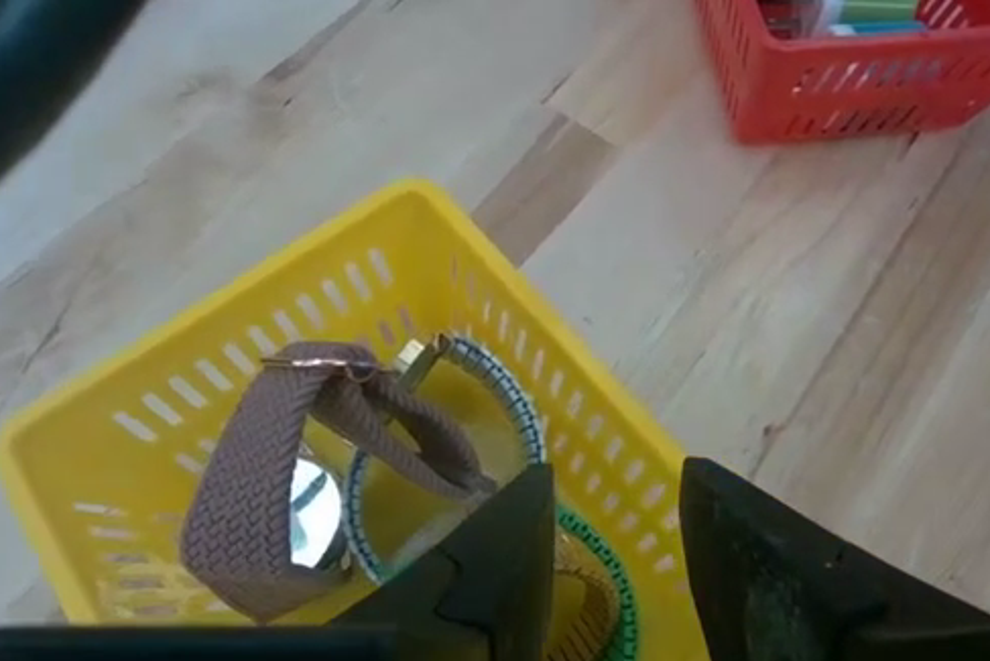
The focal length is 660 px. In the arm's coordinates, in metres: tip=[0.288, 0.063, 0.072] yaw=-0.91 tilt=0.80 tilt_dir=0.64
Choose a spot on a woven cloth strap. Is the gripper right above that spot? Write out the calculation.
Woven cloth strap: at (236, 546)
Spot straight below the gripper: (605, 540)
Error right in the picture ~ -0.071 m
Error up in the picture ~ -0.007 m
Picture right, in the arm's axes = (cos(yaw), sin(yaw)) = (cos(-0.91), sin(-0.91)) = (0.614, -0.790)
Picture up, in the arm's axes = (-sin(yaw), cos(yaw)) = (0.790, 0.614)
Move = error right * picture right + error up * picture up = -0.071 * (0.614, -0.790) + (-0.007) * (0.790, 0.614) = (-0.049, 0.052) m
Goal = tip + move = (0.288, 0.063) + (-0.049, 0.052) = (0.239, 0.115) m
Distance to move = sqrt((-0.049)**2 + 0.052**2) = 0.071 m
Lined up (within 0.02 m)? 0.071 >= 0.02, so no
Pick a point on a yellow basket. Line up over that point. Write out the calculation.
Yellow basket: at (393, 275)
Spot straight below the gripper: (605, 540)
Error right in the picture ~ -0.055 m
Error up in the picture ~ 0.069 m
Picture right, in the arm's axes = (cos(yaw), sin(yaw)) = (cos(-0.91), sin(-0.91)) = (0.614, -0.790)
Picture up, in the arm's axes = (-sin(yaw), cos(yaw)) = (0.790, 0.614)
Move = error right * picture right + error up * picture up = -0.055 * (0.614, -0.790) + 0.069 * (0.790, 0.614) = (0.021, 0.086) m
Goal = tip + move = (0.288, 0.063) + (0.021, 0.086) = (0.309, 0.149) m
Distance to move = sqrt(0.021**2 + 0.086**2) = 0.089 m
Lined up already (within 0.02 m)? 0.089 >= 0.02, so no
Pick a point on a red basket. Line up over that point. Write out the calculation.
Red basket: at (905, 82)
Spot straight below the gripper: (605, 540)
Error right in the picture ~ 0.102 m
Error up in the picture ~ 0.147 m
Picture right, in the arm's axes = (cos(yaw), sin(yaw)) = (cos(-0.91), sin(-0.91)) = (0.614, -0.790)
Picture up, in the arm's axes = (-sin(yaw), cos(yaw)) = (0.790, 0.614)
Move = error right * picture right + error up * picture up = 0.102 * (0.614, -0.790) + 0.147 * (0.790, 0.614) = (0.179, 0.010) m
Goal = tip + move = (0.288, 0.063) + (0.179, 0.010) = (0.467, 0.073) m
Distance to move = sqrt(0.179**2 + 0.010**2) = 0.179 m
Lined up already (within 0.02 m)? 0.179 >= 0.02, so no
